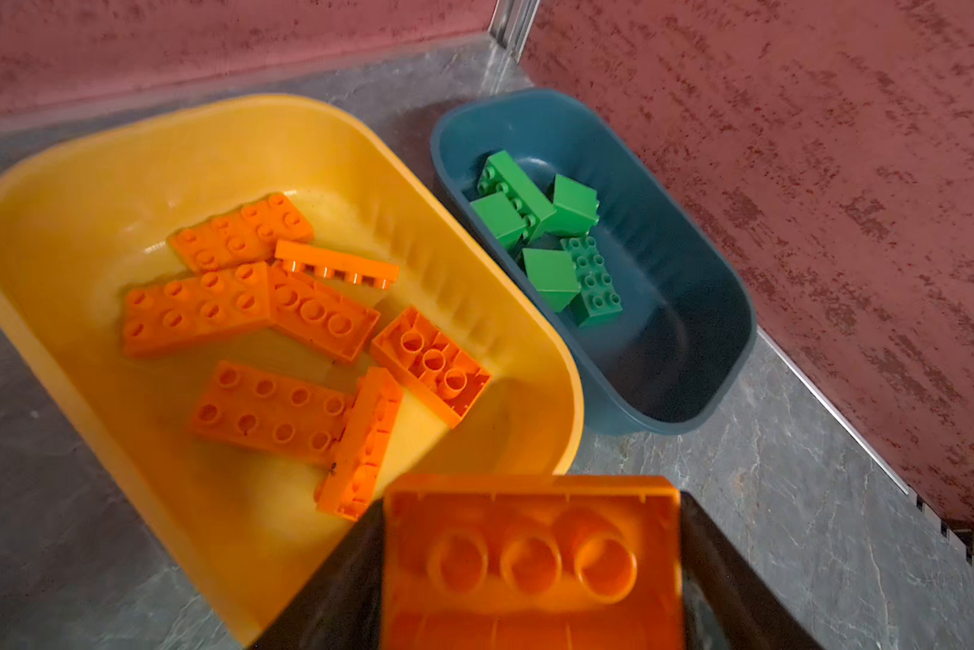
The position of the orange brick at (x=238, y=237), relative to the dark teal tub at (x=661, y=359) in the camera's left/right, up/down and forward/back directions, is 27.1 cm to the left, 7.9 cm up and 9.5 cm back.
Carrying the orange lego at (x=428, y=363) to the orange brick at (x=238, y=237) means a horizontal move to the left in the frame.
The way the orange brick at (x=238, y=237) must go, vertically in the frame, to land at the orange lego at (x=428, y=363) is down.
